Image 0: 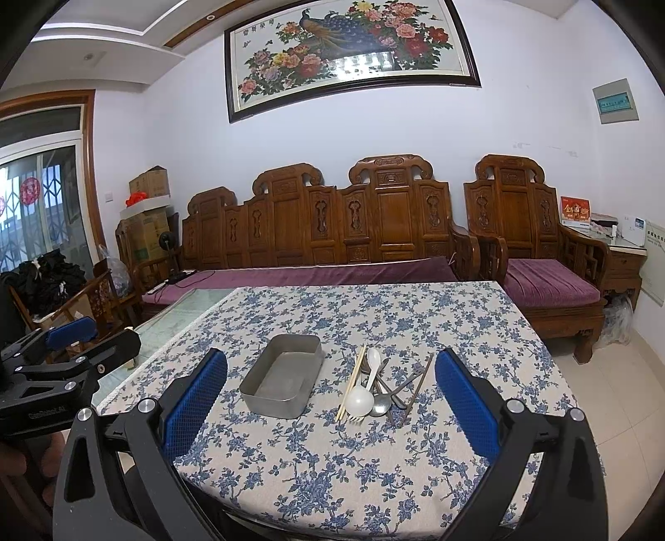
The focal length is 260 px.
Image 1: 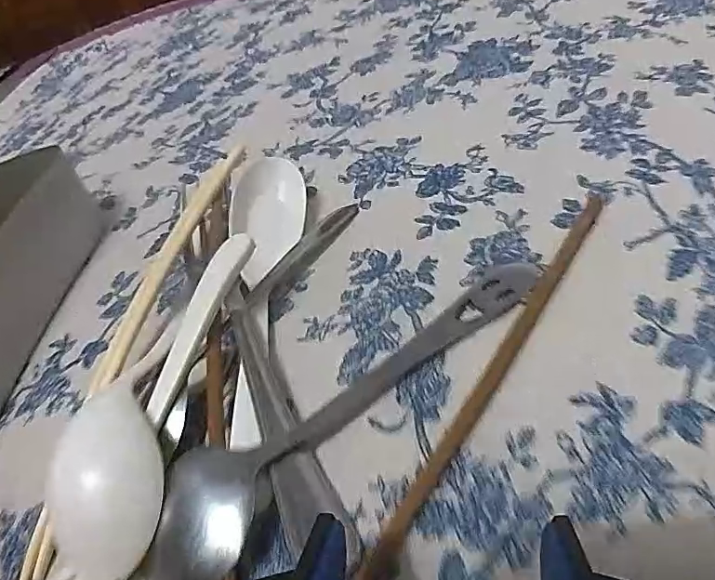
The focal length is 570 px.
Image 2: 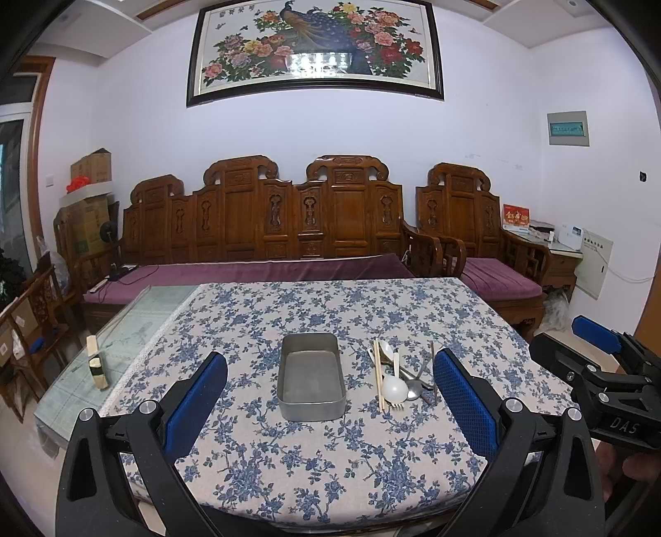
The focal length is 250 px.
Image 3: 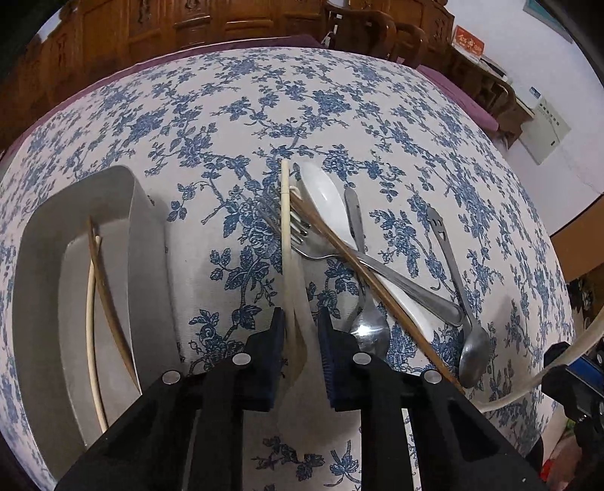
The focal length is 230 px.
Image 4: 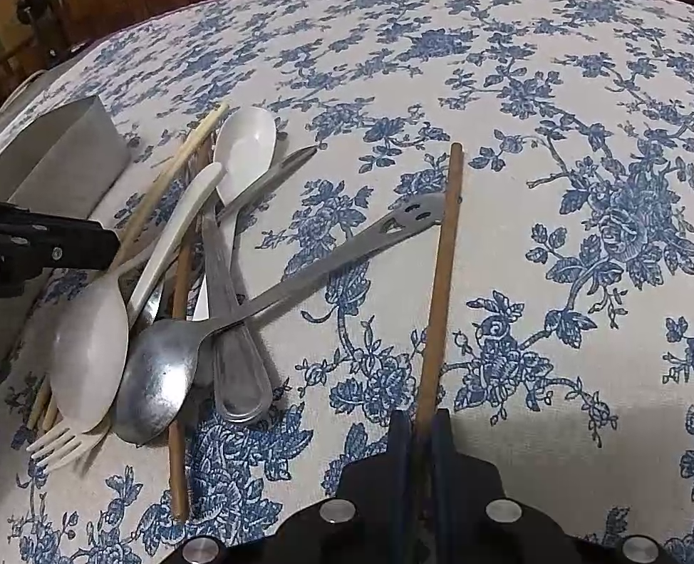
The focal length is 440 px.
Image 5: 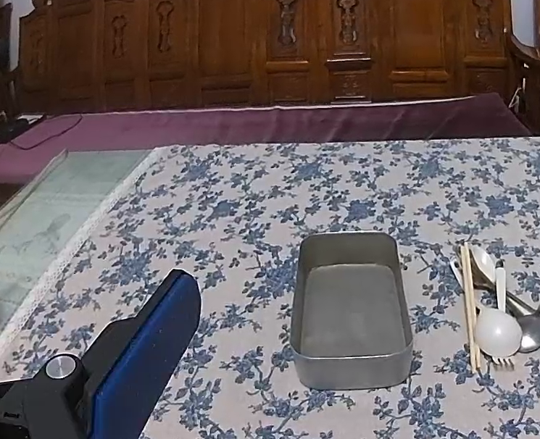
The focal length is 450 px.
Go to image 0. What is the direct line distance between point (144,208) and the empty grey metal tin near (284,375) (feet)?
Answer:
6.4 ft
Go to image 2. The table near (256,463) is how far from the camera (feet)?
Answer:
1.0 ft
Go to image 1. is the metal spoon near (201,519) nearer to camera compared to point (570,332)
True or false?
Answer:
true
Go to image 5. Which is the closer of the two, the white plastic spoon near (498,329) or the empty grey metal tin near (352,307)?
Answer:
the white plastic spoon
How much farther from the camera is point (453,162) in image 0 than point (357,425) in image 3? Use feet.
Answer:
4.0 ft
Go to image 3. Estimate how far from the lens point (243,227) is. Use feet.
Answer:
0.5 ft
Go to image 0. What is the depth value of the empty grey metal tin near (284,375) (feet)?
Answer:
1.8 ft
